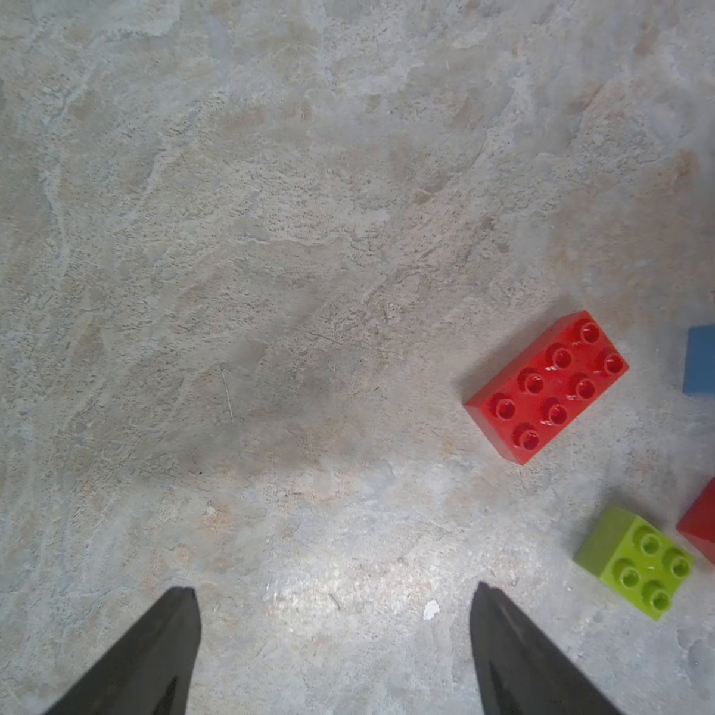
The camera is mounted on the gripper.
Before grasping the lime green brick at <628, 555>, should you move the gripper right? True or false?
True.
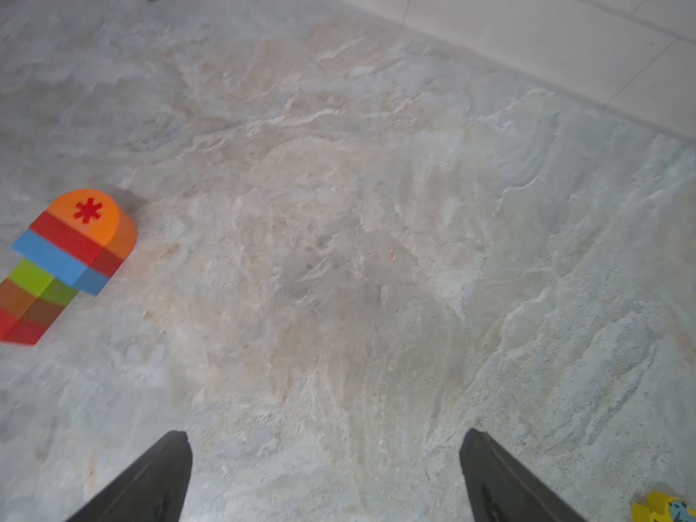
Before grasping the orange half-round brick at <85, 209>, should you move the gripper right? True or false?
False.
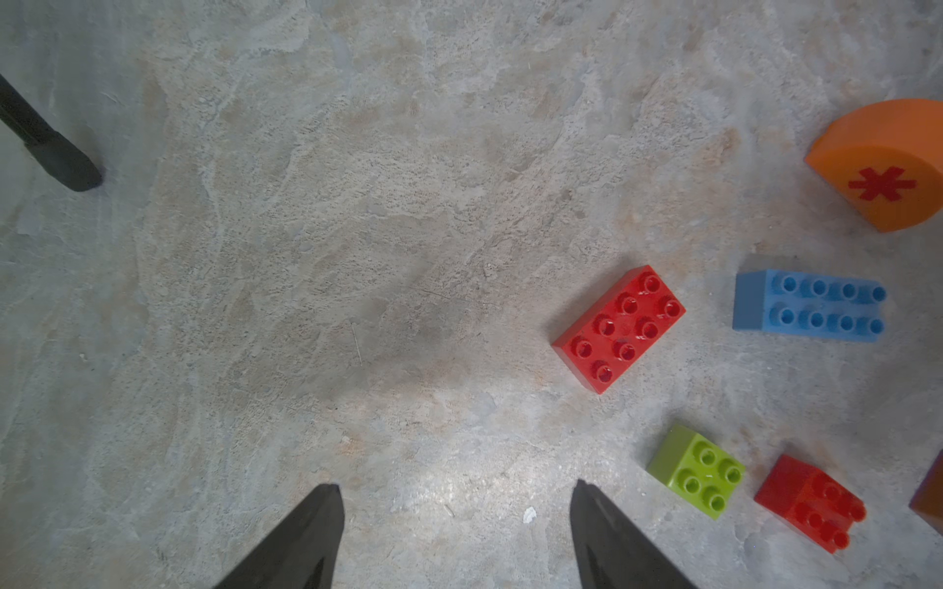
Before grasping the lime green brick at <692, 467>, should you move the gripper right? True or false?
True.
